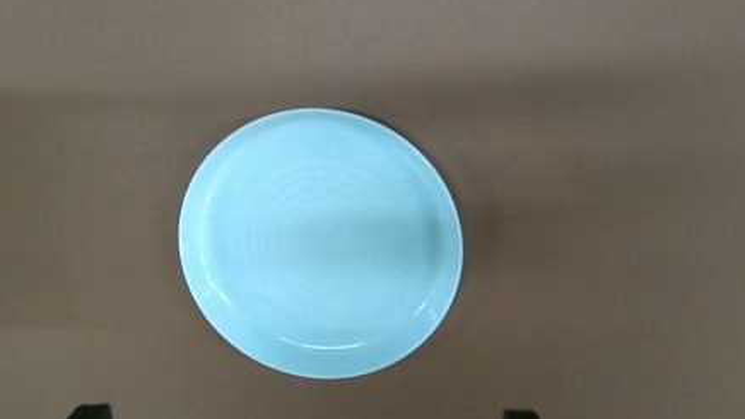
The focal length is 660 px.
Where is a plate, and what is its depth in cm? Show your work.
Pixel: (322, 241)
Opposite edges: (180, 243), (462, 243)
Size in the image = 462 − 180 = 282 px
True size ≈ 18.1 cm
Distance = focal length × true size ÷ size in the image = 660 × 18.1 ÷ 282 = 42.4 cm
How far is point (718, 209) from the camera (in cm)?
40.5
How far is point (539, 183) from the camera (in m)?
0.414
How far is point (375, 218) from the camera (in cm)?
42.3
